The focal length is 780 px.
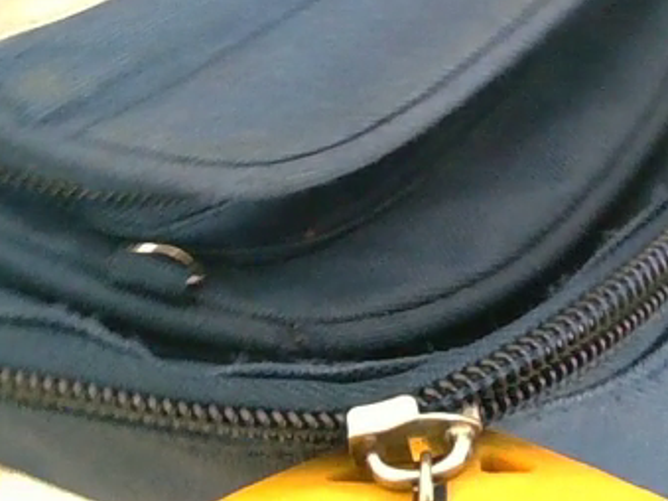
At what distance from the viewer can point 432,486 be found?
0.251 feet

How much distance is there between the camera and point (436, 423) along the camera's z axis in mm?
79

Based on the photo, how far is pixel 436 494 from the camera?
7.5 cm

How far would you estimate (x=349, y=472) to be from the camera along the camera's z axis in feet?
0.268

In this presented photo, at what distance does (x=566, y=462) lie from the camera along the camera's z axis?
0.079 metres

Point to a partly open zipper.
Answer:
(665, 255)
